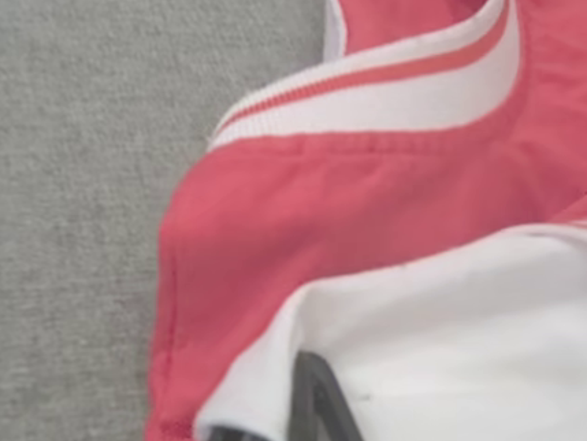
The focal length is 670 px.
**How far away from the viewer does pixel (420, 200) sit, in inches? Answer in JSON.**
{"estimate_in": 4.8}

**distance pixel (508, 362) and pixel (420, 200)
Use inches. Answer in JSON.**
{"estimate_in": 1.3}

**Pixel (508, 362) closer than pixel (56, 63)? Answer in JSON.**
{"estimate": true}

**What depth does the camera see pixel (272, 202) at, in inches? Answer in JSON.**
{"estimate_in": 4.3}

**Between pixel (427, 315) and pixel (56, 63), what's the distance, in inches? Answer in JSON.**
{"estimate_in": 3.9}

